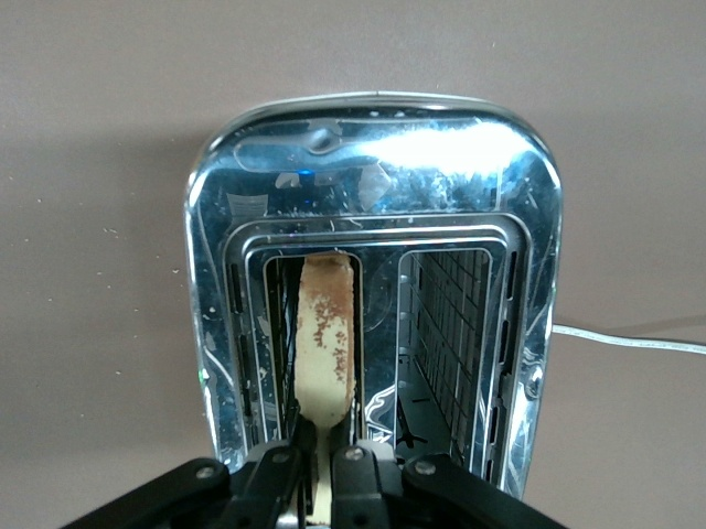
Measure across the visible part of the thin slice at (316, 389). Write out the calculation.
Physical size ≈ 1.9 cm
Edge pixels: (295, 389), (354, 389)
Size in the image = 354 - 295 = 59 px
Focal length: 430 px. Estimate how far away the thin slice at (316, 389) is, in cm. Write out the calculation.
Depth = focal length × physical size / size in the image = 430 × 1.9 / 59 = 13.8 cm
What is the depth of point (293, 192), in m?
0.152
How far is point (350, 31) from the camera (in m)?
0.300
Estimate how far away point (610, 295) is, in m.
0.390
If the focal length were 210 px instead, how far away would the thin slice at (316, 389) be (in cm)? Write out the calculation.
Depth = focal length × physical size / size in the image = 210 × 1.9 / 59 = 6.8 cm
